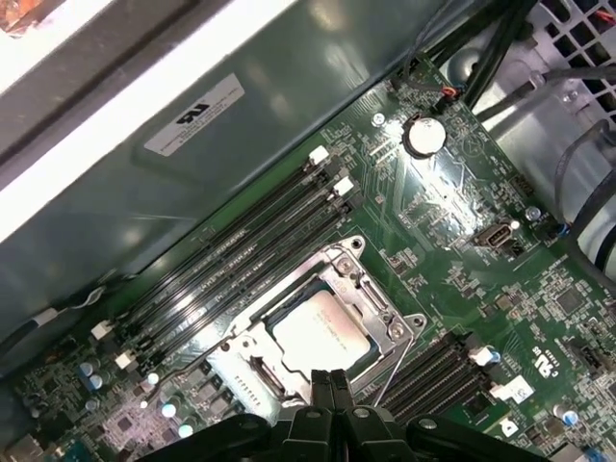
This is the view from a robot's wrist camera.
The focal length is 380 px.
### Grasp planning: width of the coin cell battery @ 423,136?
2.3 centimeters.

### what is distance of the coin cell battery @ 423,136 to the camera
20.5 centimeters.

